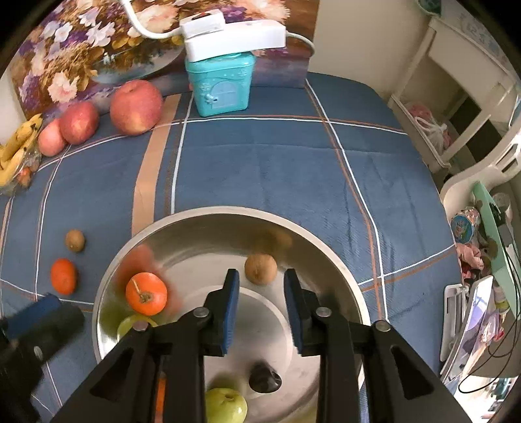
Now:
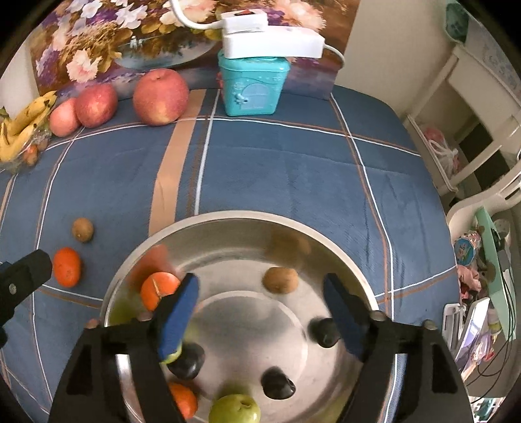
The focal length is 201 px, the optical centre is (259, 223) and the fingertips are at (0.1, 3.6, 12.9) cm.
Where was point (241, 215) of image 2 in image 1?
[213, 211]
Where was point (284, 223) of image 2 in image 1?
[255, 215]
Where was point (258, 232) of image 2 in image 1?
[232, 225]
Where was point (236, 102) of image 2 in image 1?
[207, 103]
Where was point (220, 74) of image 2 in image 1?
[189, 77]
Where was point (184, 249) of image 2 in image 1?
[163, 248]
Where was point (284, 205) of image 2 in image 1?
[257, 197]
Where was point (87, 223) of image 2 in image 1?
[78, 234]
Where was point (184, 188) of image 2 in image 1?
[161, 191]
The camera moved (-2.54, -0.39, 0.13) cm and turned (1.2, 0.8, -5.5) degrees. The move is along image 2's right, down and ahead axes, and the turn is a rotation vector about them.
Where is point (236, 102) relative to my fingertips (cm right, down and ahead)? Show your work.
Match in image 1: (207, 103)
Lens distortion: too large to triangulate
Estimated depth: about 21.1 cm
Right of the camera: about -2.8 cm
Down from the camera: about -14.6 cm
Offset = (right, down, depth) - fingertips = (-2.8, -14.6, 21.1) - (0.1, 3.6, 12.9) = (-2.9, -18.2, 8.2) cm
Between the fingers? no
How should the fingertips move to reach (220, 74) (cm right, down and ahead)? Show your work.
Match in image 1: (189, 77)
Lens distortion: too large to triangulate
Estimated depth: about 18.5 cm
Right of the camera: about -4.6 cm
Down from the camera: about -17.6 cm
Offset = (right, down, depth) - fingertips = (-4.6, -17.6, 18.5) - (0.1, 3.6, 12.9) = (-4.7, -21.2, 5.6) cm
Between the fingers? no
